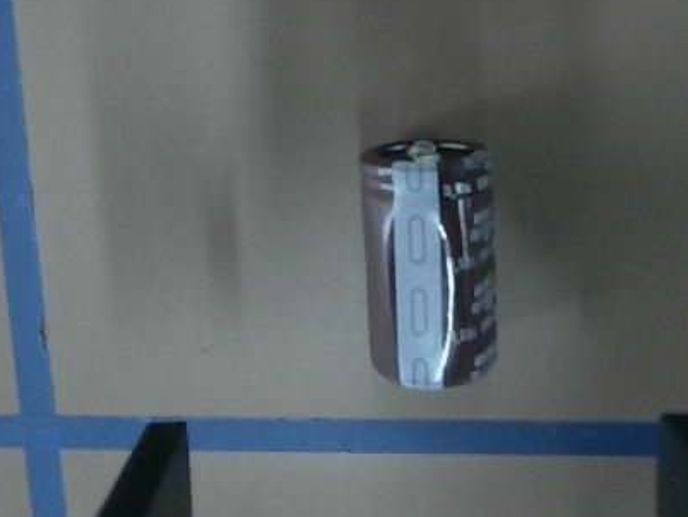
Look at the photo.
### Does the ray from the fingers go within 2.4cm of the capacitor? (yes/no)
No

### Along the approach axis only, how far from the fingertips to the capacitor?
1.2cm

